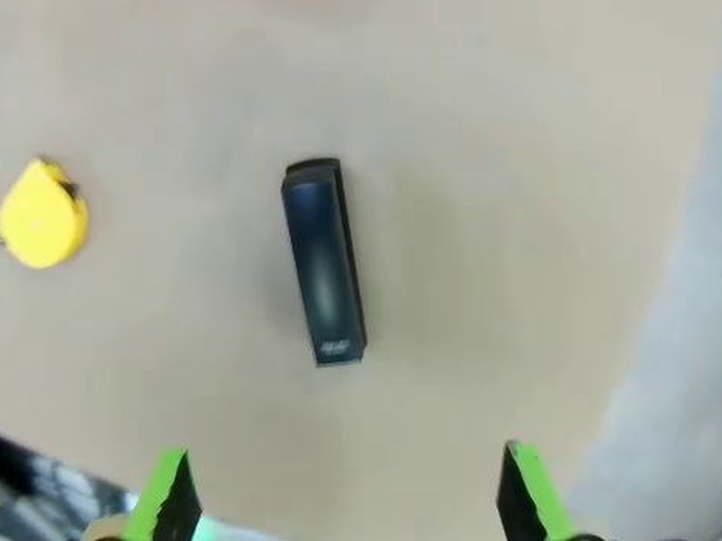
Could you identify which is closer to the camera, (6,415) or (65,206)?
(65,206)

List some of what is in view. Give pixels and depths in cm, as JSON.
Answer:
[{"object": "yellow tape measure", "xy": [39, 214], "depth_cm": 31.9}, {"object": "black stapler", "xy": [322, 263], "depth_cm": 29.5}]

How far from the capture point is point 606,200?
1.097ft

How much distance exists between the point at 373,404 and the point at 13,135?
31.3cm

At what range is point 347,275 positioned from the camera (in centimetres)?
30.2

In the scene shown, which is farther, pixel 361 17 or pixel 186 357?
pixel 186 357

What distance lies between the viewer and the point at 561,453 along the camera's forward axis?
14.69 inches

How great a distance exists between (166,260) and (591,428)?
12.45 inches

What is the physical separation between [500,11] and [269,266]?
0.214 meters

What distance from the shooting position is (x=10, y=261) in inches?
13.75

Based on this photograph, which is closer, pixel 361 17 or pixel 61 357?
pixel 361 17

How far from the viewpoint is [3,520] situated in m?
0.559

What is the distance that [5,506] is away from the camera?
1.669ft

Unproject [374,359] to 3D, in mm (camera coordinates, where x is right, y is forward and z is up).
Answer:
(9, 359, -57)

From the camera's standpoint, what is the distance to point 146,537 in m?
0.094

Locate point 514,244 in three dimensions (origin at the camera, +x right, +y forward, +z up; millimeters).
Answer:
(96, 342, 16)

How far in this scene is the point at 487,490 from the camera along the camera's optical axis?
38.0 centimetres

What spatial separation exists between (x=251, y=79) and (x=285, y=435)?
0.235m
